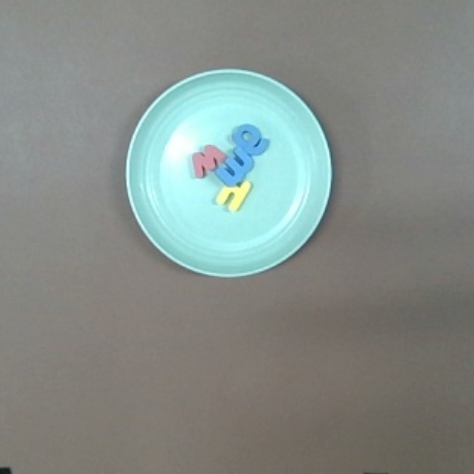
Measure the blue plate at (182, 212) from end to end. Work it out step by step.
Physical span: about 19.9 cm
Edge pixels: (229, 70), (229, 276)
Span in pixels = 276 - 70 = 206 px
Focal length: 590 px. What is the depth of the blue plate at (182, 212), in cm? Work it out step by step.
Depth = focal length * physical span / span in pixels = 590 * 19.9 / 206 = 57.0 cm
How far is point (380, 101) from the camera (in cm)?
58.8
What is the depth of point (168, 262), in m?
0.617
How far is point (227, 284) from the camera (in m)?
0.622
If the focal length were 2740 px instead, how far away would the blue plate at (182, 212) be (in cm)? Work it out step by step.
Depth = focal length * physical span / span in pixels = 2740 * 19.9 / 206 = 264.7 cm
